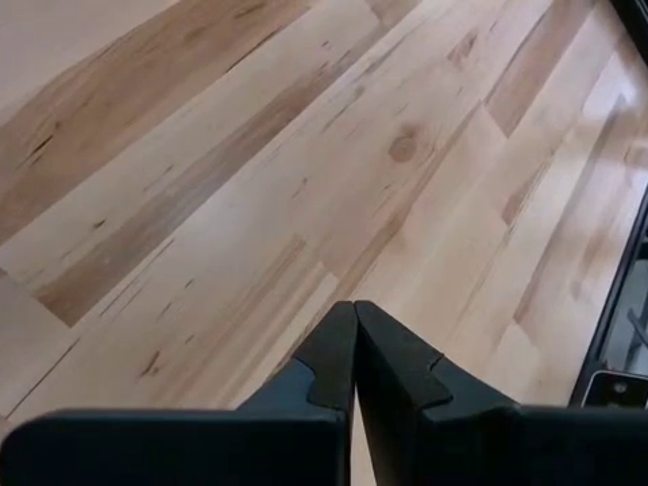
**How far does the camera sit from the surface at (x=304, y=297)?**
25.0 cm

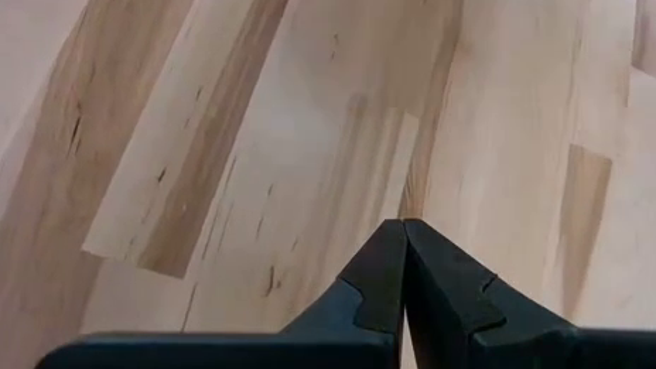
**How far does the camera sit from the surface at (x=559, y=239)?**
24.9 cm

